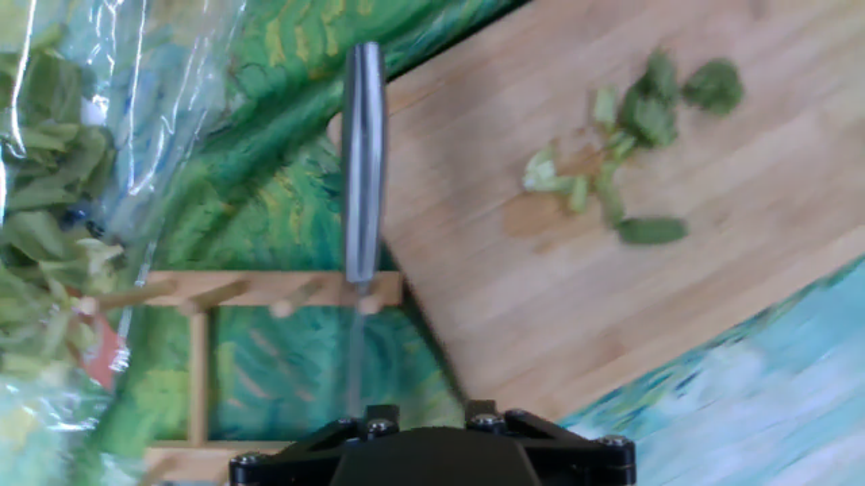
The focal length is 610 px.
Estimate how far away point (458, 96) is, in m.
0.38
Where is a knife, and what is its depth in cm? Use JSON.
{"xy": [365, 108], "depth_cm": 29.9}
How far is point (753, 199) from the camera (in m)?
0.39
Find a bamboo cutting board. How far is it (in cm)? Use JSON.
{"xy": [562, 311], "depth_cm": 39.1}
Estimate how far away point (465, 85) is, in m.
0.37
